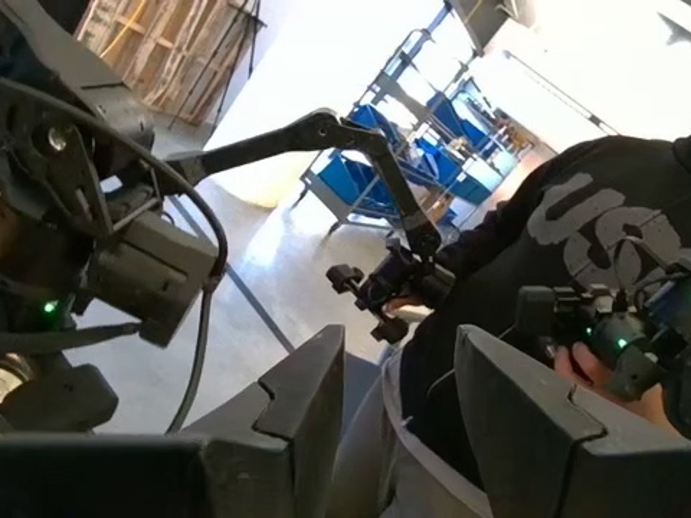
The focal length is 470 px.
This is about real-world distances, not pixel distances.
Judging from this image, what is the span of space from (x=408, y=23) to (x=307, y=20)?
0.755 metres

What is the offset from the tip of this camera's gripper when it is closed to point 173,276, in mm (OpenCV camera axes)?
(-123, -9, 192)

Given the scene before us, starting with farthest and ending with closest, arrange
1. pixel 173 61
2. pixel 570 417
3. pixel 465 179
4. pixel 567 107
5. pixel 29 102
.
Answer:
1. pixel 465 179
2. pixel 567 107
3. pixel 173 61
4. pixel 29 102
5. pixel 570 417

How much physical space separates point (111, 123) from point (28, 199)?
6.6cm

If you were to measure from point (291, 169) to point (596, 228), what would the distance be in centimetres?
339.3

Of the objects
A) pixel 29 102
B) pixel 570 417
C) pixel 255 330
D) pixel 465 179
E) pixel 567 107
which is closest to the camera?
pixel 570 417

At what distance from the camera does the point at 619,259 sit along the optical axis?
0.486 meters

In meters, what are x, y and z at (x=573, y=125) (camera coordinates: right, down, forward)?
(2.010, -1.172, 4.049)

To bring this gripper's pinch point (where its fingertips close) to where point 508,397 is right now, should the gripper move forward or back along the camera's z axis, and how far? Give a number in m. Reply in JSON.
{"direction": "back", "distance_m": 0.034}

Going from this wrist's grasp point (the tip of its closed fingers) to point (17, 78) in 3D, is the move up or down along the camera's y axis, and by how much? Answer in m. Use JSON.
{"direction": "up", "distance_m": 0.118}

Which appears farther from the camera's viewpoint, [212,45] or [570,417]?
[212,45]

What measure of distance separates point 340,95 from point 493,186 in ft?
6.758

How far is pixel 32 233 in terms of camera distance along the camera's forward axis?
11.05 inches

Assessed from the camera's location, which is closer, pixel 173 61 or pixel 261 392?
pixel 261 392

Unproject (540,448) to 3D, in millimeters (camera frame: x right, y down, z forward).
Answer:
(28, 27, 65)

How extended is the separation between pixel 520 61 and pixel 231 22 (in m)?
2.624

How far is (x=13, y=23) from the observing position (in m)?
0.251

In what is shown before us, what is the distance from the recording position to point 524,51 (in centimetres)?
432.9

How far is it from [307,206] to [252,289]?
197.6 cm

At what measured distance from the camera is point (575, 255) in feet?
1.706

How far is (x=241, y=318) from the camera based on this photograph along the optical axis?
2412 millimetres

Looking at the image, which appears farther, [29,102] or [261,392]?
[29,102]

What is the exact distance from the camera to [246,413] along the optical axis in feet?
0.209

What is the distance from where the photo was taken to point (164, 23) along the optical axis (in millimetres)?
3376

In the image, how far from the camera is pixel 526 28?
170.24 inches

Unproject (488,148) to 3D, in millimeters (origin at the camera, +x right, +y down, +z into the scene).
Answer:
(1444, -1108, 4664)

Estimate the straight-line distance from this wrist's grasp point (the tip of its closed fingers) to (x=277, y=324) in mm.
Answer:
2521
